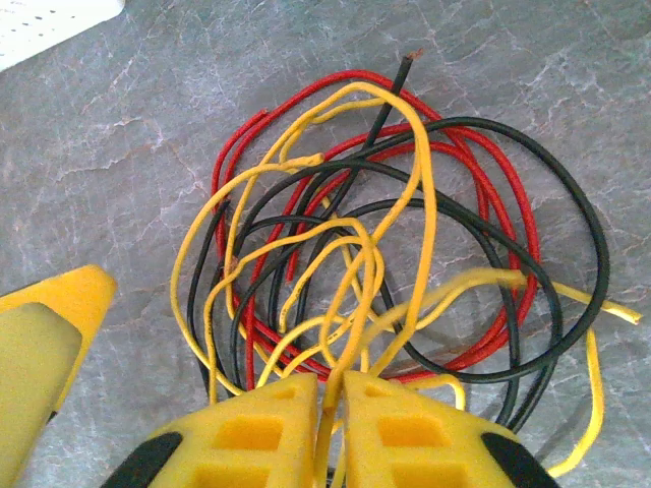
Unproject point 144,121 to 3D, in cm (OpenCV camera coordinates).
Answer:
(-10.3, -6.7, 22.1)

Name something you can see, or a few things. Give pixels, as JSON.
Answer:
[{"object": "yellow cable", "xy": [419, 203]}, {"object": "interlaced red cable", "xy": [309, 88]}]

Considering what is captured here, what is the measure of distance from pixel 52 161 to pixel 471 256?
269 mm

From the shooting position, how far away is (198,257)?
20.5 centimetres

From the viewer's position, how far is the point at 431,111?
5.84 inches

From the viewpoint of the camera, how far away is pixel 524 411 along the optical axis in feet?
0.445

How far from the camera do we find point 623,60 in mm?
124

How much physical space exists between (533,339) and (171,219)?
17.9 centimetres

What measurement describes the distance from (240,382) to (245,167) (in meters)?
0.104

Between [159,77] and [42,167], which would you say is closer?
[159,77]

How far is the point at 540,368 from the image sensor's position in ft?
0.417

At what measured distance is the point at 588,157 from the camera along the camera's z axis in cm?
12.9

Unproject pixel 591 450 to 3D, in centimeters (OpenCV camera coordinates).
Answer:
(8.6, 6.9, 13.0)

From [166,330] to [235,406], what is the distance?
6.35 inches

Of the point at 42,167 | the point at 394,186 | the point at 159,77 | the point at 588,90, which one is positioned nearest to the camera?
the point at 588,90

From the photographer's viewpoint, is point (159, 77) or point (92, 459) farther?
point (92, 459)

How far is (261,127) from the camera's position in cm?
18.4

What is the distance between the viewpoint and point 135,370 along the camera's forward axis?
0.749 ft
